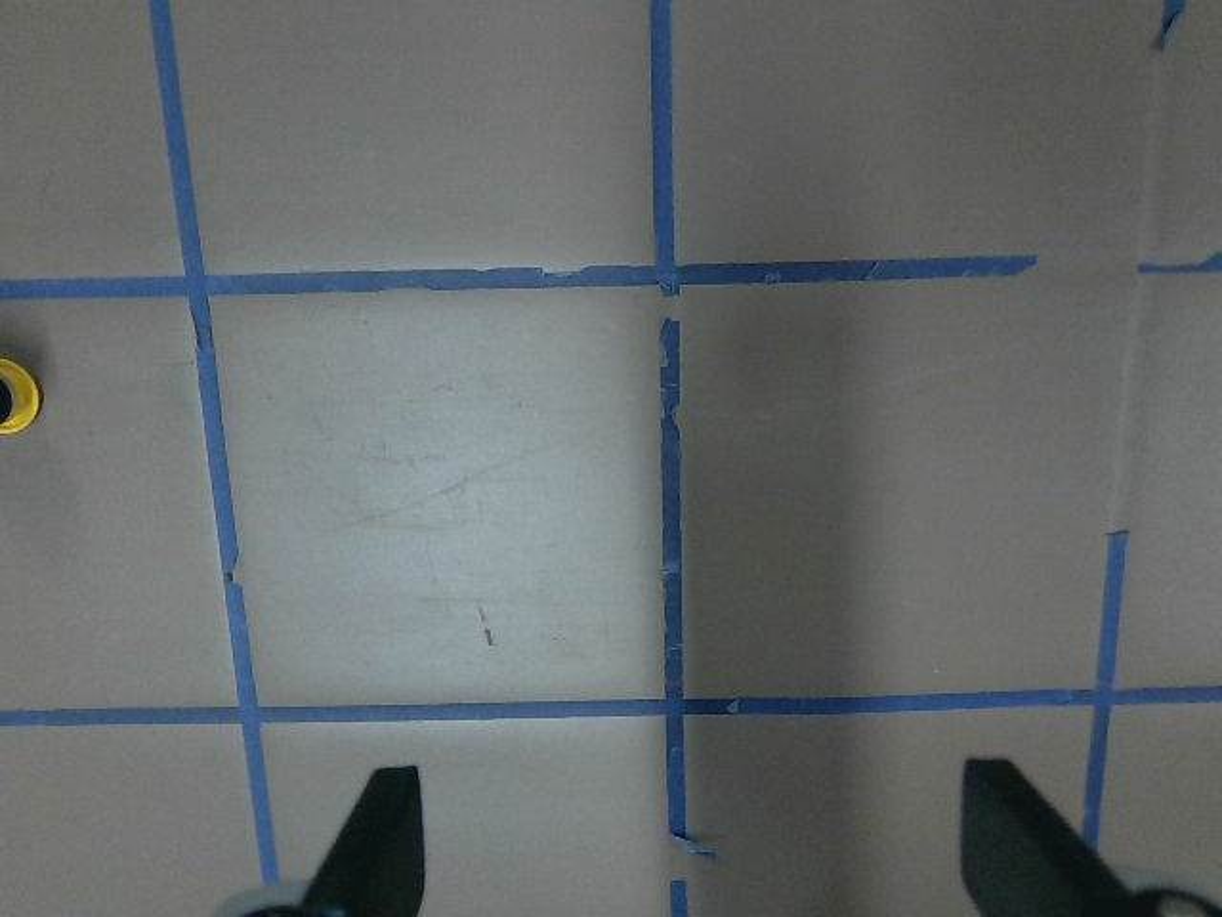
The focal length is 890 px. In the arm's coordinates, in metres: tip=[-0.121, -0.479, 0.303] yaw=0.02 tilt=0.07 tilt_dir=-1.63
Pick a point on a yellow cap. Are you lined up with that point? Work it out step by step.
Yellow cap: pixel (27, 400)
Going straight down, the gripper lands at: (646, 462)
Gap right in the image ≈ -0.321 m
Gap up in the image ≈ 0.041 m
Image right, in the arm's axes = (cos(yaw), sin(yaw)) = (cos(0.02), sin(0.02)) = (1.000, 0.020)
Image up, in the arm's axes = (-sin(yaw), cos(yaw)) = (-0.020, 1.000)
Move = gap right · image right + gap up · image up = -0.321 · (1.000, 0.020) + 0.041 · (-0.020, 1.000) = (-0.322, 0.035) m
New position = tip + move = (-0.121, -0.479) + (-0.322, 0.035) = (-0.443, -0.444) m
Length of the move = √((-0.322)² + 0.035²) = 0.324 m
Lined up (within 0.02 m)? 0.324 ≥ 0.02, so no
